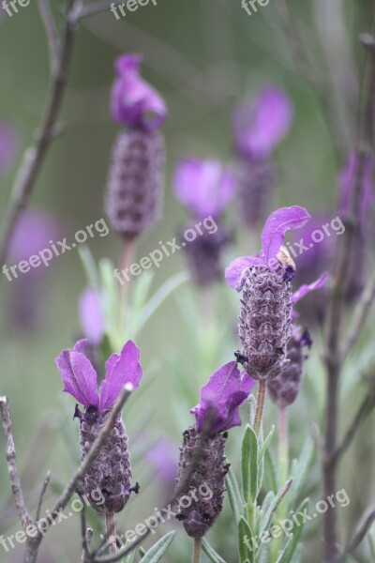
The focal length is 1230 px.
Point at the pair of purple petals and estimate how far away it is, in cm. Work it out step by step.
Pixel: (88, 376)
Endpoints: (61, 378), (142, 372)
Apparent size = √((142 − 61)² + (378 − 372)²) = 81 px
Physical size ≈ 1.6 cm
Depth = focal length × physical size ÷ apparent size = 1230 × 1.6 ÷ 81 = 24.3 cm
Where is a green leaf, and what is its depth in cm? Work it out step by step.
Pixel: (249, 464)
Endpoints: (248, 424), (248, 501)
Apparent size = 501 − 424 = 77 px
Physical size ≈ 1.6 cm
Depth = focal length × physical size ÷ apparent size = 1230 × 1.6 ÷ 77 = 25.6 cm
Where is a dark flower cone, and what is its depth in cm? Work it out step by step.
Pixel: (265, 322)
Endpoints: (262, 378), (268, 268)
Apparent size = √((268 − 262)² + (378 − 268)²) = 110 px
Physical size ≈ 2.2 cm
Depth = focal length × physical size ÷ apparent size = 1230 × 2.2 ÷ 110 = 24.6 cm
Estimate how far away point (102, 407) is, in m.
0.252
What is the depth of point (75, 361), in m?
0.247
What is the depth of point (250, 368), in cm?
25.0
